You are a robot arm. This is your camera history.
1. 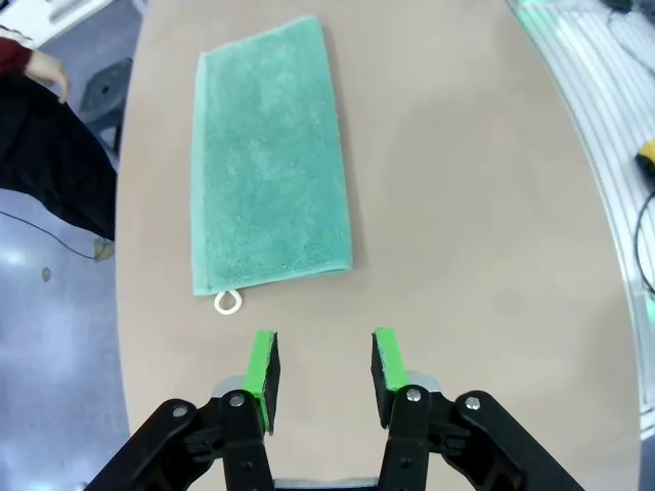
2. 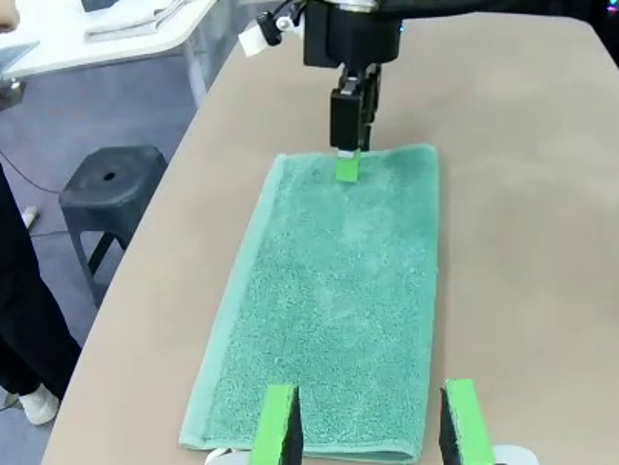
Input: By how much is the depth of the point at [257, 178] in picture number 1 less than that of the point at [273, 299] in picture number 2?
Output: 2.9 inches.
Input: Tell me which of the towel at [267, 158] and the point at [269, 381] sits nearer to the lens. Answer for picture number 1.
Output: The point at [269, 381].
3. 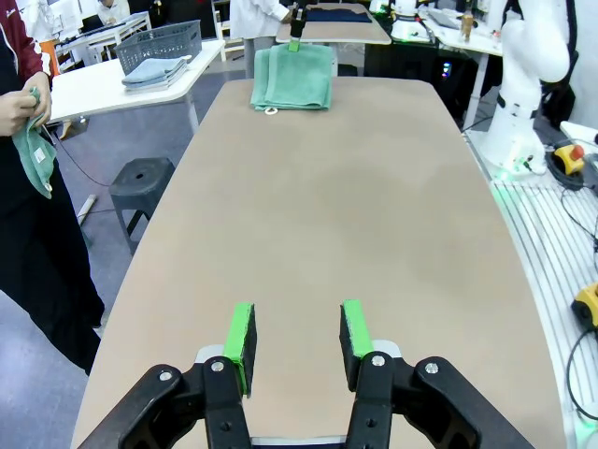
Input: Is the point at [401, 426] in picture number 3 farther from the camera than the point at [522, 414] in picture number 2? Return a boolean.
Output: False
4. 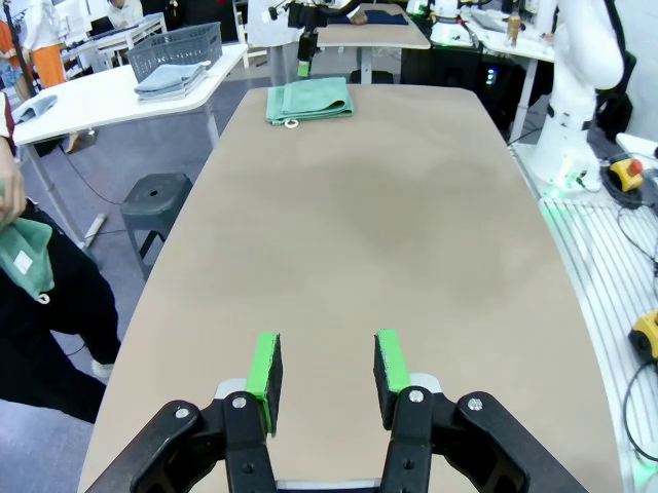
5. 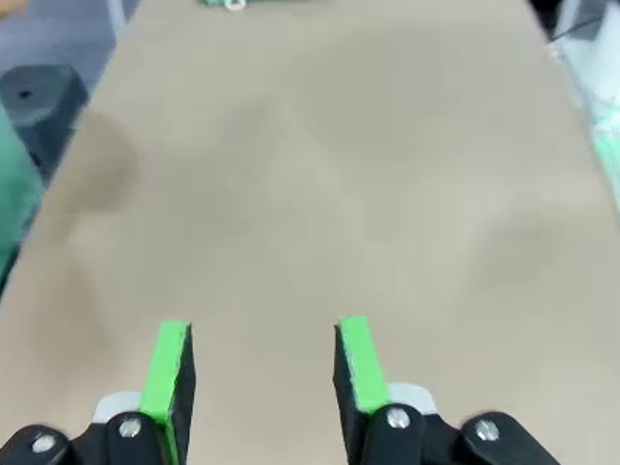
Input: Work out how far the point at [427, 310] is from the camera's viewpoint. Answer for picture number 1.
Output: Around 13.9 inches.
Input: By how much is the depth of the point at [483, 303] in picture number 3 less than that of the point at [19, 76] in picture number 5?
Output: 39.8 inches.
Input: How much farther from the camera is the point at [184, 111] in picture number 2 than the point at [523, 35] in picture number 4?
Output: 29.8 inches.
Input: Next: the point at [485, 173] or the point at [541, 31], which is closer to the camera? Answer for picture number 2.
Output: The point at [485, 173].
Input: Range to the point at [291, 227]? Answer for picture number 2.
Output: Around 21.6 inches.
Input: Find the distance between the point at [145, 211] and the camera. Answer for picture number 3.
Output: Around 54.2 inches.
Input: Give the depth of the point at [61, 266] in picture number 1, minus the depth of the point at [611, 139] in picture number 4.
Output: -38.2 inches.
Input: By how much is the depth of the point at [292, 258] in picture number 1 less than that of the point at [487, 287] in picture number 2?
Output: 3.2 inches.
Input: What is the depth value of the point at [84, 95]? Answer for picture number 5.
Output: Around 59.2 inches.
